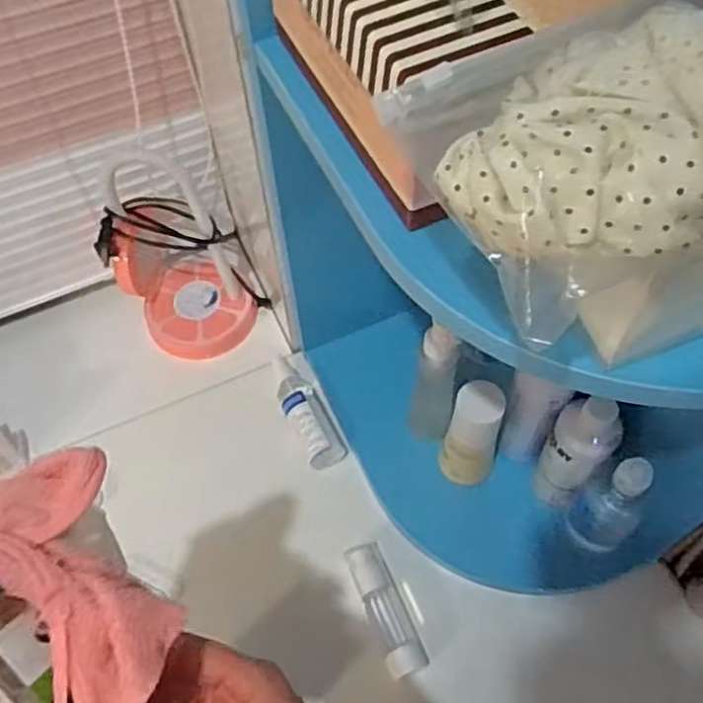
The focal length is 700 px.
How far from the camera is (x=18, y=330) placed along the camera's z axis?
83.6cm

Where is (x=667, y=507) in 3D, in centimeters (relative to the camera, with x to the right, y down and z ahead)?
(26.4, 13.0, 58.8)

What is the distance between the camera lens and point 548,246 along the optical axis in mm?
238

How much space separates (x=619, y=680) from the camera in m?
0.63

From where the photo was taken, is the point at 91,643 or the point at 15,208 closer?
the point at 91,643

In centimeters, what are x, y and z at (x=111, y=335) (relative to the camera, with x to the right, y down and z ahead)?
(-28.1, -1.9, 82.4)

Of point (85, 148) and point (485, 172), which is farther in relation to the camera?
point (85, 148)

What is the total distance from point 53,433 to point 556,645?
56.6 centimetres

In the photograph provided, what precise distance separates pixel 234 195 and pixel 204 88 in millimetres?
152

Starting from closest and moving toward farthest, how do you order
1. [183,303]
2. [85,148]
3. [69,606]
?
[69,606]
[85,148]
[183,303]

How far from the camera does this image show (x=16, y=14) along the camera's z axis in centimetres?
59.1

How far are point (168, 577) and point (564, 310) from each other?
56.4 centimetres

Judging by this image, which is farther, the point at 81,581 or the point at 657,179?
the point at 81,581

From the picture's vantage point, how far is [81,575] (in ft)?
0.95

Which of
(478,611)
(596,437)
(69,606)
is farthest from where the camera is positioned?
(478,611)

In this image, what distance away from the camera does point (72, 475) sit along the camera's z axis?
0.31 m

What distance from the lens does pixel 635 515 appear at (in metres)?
0.59

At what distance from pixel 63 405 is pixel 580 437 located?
560mm

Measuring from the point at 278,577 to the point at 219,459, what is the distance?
0.13 m

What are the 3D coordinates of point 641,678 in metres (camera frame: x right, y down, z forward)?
(0.261, 0.295, 0.635)

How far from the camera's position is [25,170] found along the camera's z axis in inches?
27.98

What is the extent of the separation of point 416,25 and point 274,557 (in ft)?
1.71

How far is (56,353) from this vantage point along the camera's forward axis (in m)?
0.82
